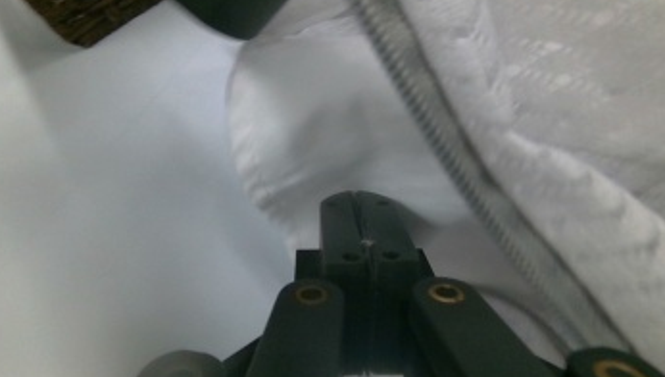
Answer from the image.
Need the closer of point <339, 299> and point <139, 276> to the camera.
Answer:
Point <339, 299>.
Point <491, 262> is how far from point <383, 327>?
Answer:
~7.8 centimetres.
dist point <98, 129> to point <339, 299>?
Answer:
~20.0 centimetres.
